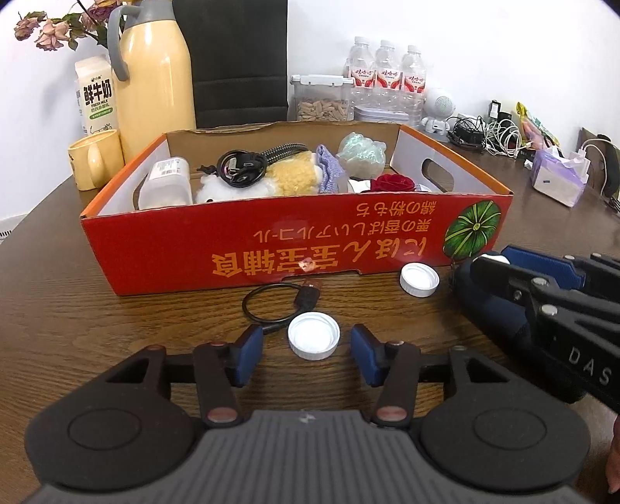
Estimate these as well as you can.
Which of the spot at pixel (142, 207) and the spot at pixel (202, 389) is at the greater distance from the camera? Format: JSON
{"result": "spot at pixel (142, 207)"}
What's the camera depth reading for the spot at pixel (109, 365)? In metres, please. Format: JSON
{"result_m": 0.144}
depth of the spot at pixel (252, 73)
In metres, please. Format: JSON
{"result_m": 0.458}
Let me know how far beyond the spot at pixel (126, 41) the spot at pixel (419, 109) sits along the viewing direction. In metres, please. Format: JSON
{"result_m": 0.299}
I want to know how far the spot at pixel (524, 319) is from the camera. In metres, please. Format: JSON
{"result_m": 0.146}
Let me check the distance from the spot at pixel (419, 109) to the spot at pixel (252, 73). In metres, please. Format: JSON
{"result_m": 0.387}
